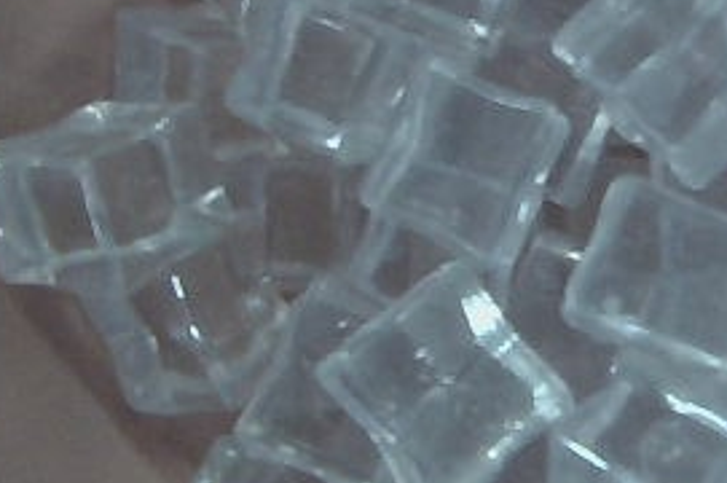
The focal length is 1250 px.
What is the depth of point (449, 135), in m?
0.165
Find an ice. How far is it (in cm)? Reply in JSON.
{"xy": [655, 199], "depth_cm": 16.2}
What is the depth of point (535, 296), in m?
0.164
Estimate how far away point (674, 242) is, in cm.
16.2
